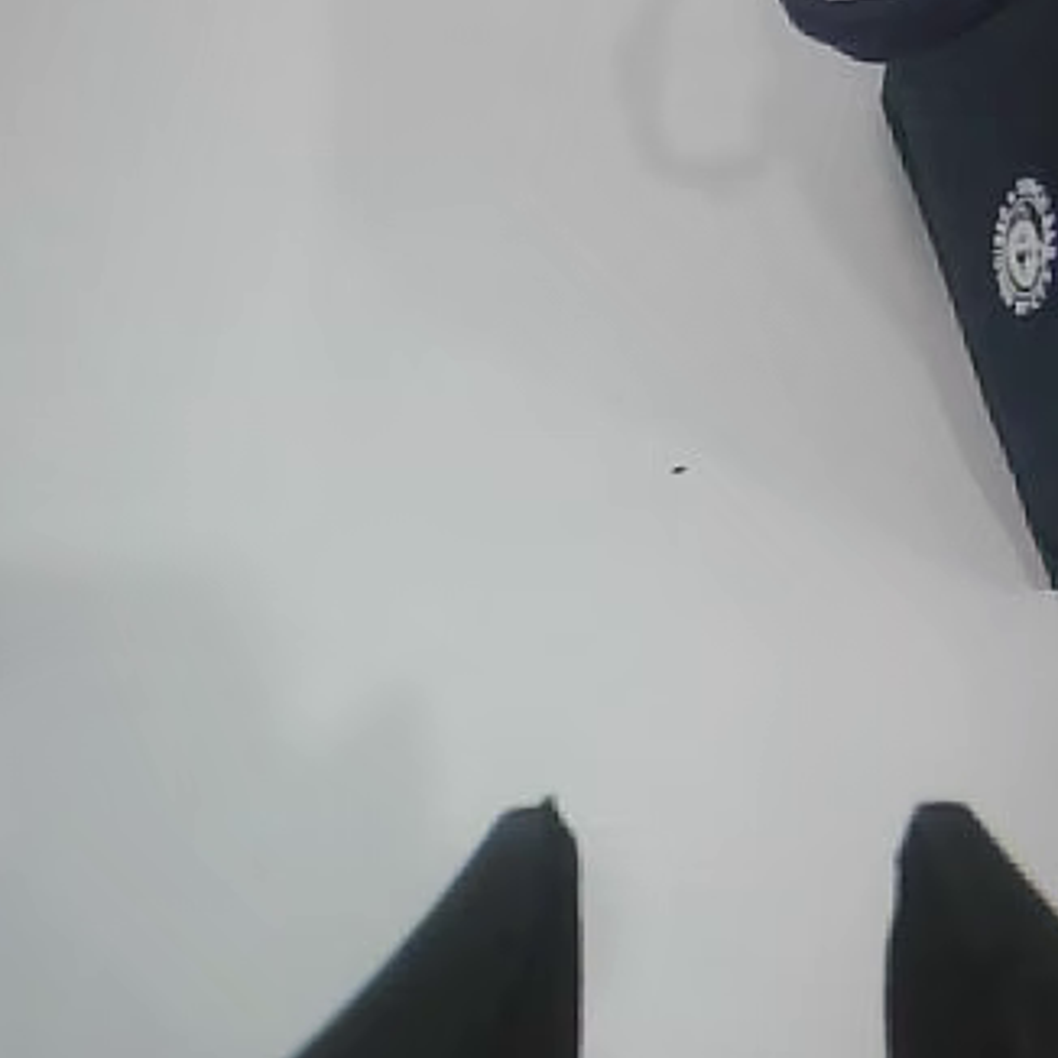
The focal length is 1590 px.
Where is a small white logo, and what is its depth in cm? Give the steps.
Pixel: (1030, 235)
Edges: (1025, 180), (1025, 313)
Apparent span = 313 - 180 = 133 px
Real span ~ 3.3 cm
Depth = focal length * real span / apparent span = 1590 * 3.3 / 133 = 39.5 cm
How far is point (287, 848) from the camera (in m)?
0.38
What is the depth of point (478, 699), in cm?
40.0
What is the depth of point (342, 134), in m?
0.54
